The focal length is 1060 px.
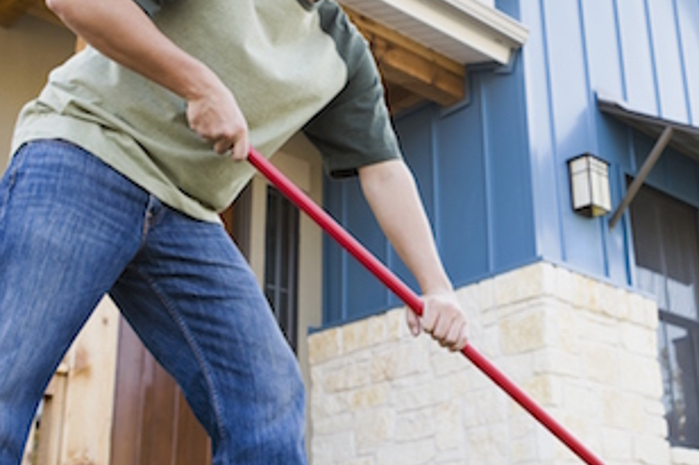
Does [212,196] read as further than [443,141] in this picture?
No

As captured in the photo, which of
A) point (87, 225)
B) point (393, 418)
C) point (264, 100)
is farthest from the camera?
point (393, 418)

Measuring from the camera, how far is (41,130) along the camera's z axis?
1782 mm

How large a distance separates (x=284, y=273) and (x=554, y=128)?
6.45 feet

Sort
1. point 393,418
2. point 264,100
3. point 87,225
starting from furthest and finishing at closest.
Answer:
point 393,418
point 264,100
point 87,225

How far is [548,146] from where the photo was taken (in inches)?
239

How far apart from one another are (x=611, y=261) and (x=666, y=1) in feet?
8.19

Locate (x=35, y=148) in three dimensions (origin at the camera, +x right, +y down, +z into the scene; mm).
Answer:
(-496, -134, 1753)

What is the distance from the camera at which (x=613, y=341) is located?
19.3 ft

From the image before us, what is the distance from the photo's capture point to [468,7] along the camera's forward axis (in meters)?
5.83

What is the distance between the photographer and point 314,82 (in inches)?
81.4

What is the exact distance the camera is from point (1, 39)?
5990 millimetres

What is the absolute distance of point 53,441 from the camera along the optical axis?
4369mm

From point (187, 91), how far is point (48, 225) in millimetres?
306

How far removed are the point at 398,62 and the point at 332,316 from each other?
1716 mm

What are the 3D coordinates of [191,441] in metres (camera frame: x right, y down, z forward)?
(-0.87, 1.16, 6.07)

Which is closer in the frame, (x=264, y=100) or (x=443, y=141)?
(x=264, y=100)

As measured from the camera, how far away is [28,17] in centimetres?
614

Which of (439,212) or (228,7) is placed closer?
(228,7)

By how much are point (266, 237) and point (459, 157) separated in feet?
4.41

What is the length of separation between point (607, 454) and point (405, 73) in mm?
2456

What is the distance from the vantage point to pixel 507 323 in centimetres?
571

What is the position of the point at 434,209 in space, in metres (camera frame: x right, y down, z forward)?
(0.52, -0.14, 6.41)
